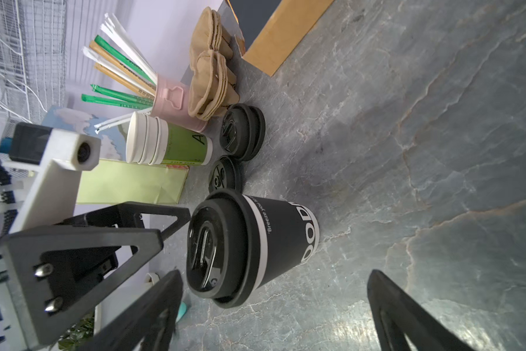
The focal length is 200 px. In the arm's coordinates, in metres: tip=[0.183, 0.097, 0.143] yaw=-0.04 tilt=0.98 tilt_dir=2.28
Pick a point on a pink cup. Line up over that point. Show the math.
Pink cup: pixel (170, 97)
Going straight down, the gripper lands at: (373, 246)
Offset right in the image ≈ -0.341 m
Offset up in the image ≈ 0.243 m
Image right, in the arm's axes = (cos(yaw), sin(yaw)) = (cos(-0.04), sin(-0.04)) = (0.999, -0.040)
Image up, in the arm's axes = (-sin(yaw), cos(yaw)) = (0.040, 0.999)
Move = offset right × image right + offset up × image up = -0.341 × (0.999, -0.040) + 0.243 × (0.040, 0.999) = (-0.331, 0.256) m
Target = tip + move = (0.183, 0.097) + (-0.331, 0.256) = (-0.148, 0.353) m
Distance to move = √((-0.331)² + 0.256²) = 0.418 m
Already lined up (within 0.02 m)? 0.418 ≥ 0.02, so no
